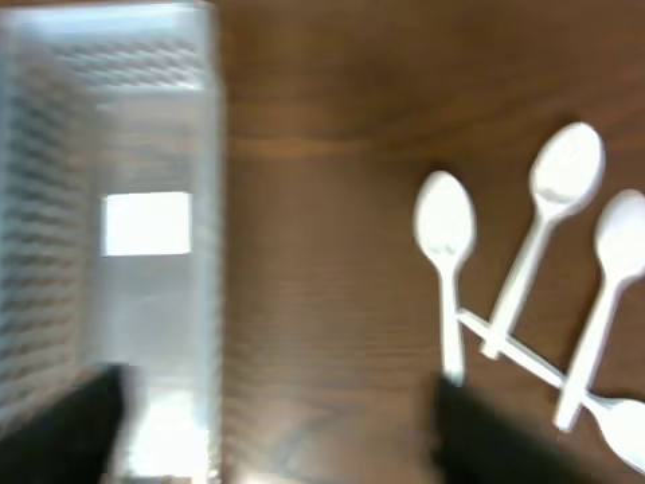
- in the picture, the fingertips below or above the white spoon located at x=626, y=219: below
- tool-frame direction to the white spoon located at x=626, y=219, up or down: down
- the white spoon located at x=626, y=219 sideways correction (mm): right by 239
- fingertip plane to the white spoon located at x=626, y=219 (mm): 204
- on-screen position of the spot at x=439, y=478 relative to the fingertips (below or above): below
